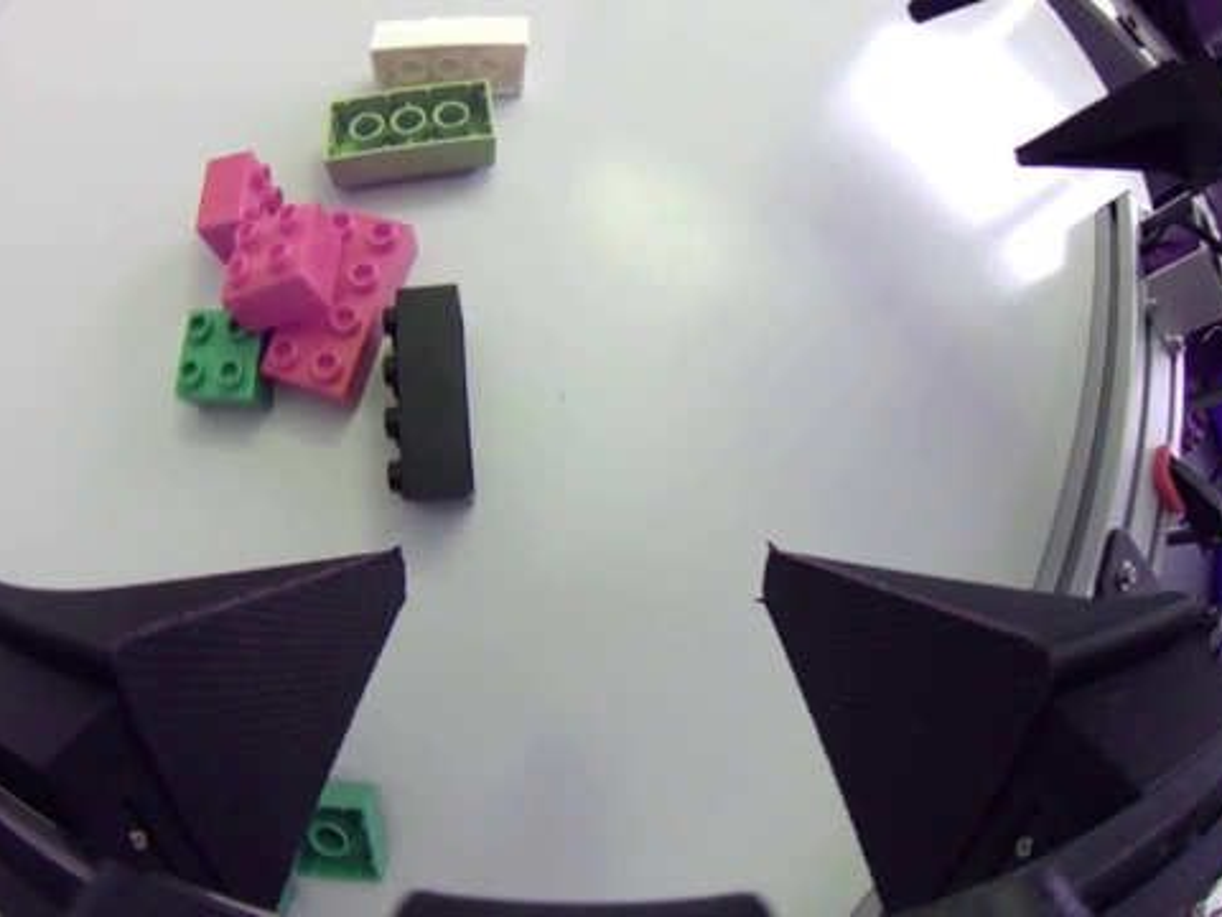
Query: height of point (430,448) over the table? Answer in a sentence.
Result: Its height is 3.1 cm.
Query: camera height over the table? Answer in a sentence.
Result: The camera is at 18.9 cm.
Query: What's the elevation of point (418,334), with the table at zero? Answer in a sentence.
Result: It's 3.1 cm up.
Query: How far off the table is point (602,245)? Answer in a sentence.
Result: Its height is 0.0 cm.
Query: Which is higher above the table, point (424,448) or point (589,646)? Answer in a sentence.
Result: It's point (424,448).
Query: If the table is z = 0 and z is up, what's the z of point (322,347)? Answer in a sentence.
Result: It's 2.0 cm up.
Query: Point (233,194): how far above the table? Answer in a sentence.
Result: It's 3.1 cm up.
